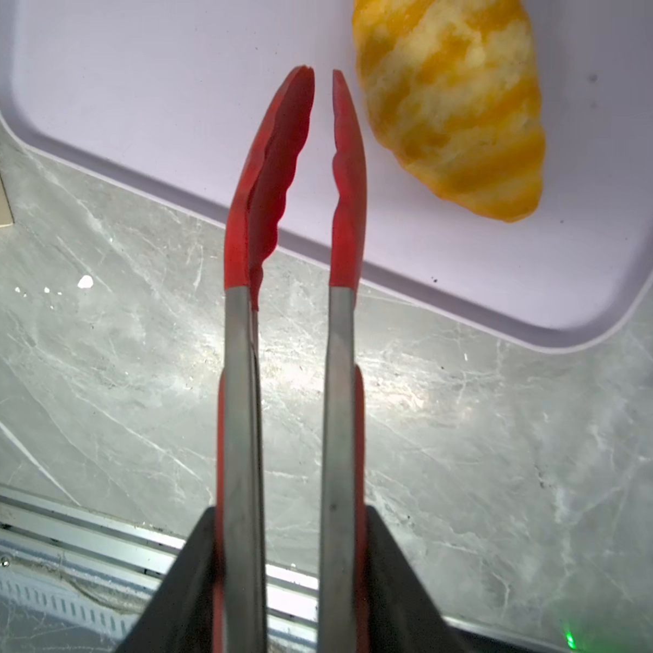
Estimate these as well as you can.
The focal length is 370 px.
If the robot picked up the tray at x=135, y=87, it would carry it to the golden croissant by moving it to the right in the frame.
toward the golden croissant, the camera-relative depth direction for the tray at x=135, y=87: closer
